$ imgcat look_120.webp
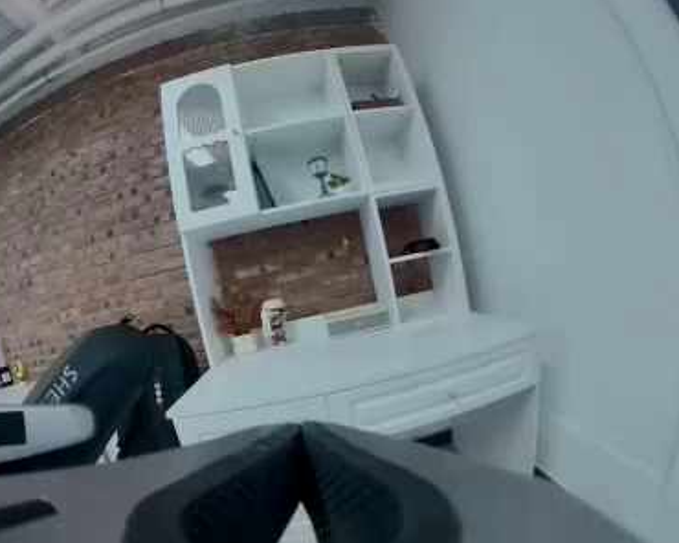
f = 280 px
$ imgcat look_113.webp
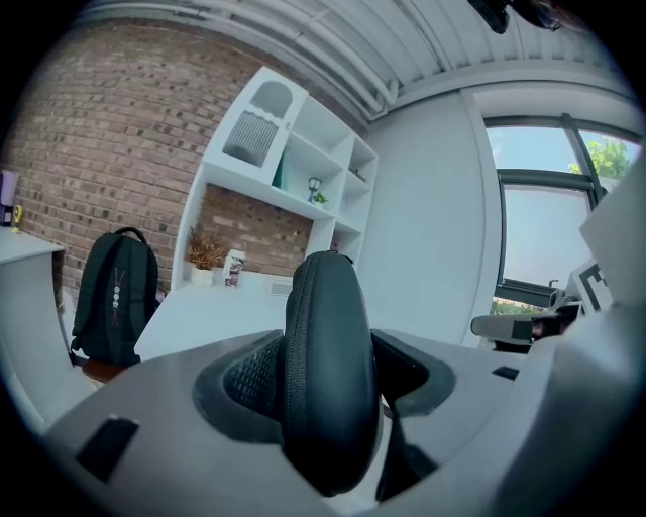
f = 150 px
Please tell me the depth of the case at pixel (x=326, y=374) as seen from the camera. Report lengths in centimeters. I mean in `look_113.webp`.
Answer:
6.7 cm
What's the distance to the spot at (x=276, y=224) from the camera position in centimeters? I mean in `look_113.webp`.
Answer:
96.4 cm
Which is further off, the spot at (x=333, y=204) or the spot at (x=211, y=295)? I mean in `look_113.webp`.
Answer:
the spot at (x=333, y=204)
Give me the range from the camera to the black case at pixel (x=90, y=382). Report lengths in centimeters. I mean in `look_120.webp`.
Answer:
13.8 cm
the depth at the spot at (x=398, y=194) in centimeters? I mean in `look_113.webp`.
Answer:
101.1 cm
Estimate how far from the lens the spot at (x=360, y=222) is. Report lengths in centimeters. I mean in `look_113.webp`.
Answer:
106.4 cm
